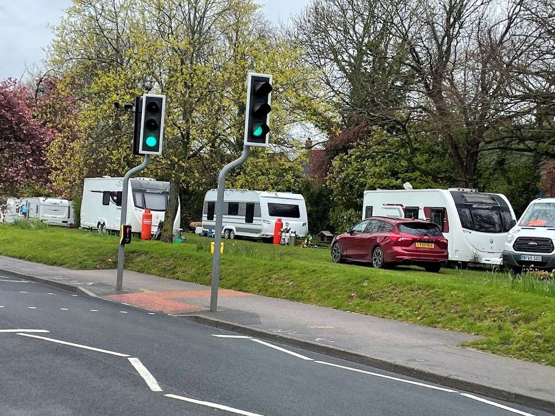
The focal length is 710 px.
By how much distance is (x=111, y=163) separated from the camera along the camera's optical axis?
93.6 feet

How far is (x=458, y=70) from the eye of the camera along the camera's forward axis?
93.1 ft

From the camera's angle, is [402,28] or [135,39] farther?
[402,28]

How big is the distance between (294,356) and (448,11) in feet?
81.5

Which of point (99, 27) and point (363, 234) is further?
point (99, 27)

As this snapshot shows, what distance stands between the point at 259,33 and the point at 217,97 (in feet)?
28.3

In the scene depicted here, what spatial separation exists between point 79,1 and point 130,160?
716 cm

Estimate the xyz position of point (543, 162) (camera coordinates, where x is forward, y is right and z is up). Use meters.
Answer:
(32.85, 12.25, 2.11)

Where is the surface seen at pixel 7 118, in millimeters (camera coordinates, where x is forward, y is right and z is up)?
(41597, -15819, 5257)

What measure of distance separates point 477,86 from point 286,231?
14.1 m

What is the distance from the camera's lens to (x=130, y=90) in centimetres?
2541

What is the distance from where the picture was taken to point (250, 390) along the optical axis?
23.6ft

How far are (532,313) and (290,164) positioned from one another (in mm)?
17157

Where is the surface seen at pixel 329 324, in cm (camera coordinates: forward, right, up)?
(1252, 92, -205)

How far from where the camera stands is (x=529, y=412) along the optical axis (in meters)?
7.53

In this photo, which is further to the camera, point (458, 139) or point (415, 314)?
point (458, 139)

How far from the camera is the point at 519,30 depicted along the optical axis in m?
27.0

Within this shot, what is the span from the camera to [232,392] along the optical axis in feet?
23.1

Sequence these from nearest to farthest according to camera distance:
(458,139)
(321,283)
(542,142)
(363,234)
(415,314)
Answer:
(415,314), (321,283), (363,234), (542,142), (458,139)

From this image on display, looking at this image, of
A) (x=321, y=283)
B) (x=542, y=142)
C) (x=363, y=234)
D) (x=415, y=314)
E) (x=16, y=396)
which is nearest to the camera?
(x=16, y=396)

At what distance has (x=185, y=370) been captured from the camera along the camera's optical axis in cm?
790

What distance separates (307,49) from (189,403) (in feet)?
104

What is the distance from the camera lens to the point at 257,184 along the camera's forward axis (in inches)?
1089
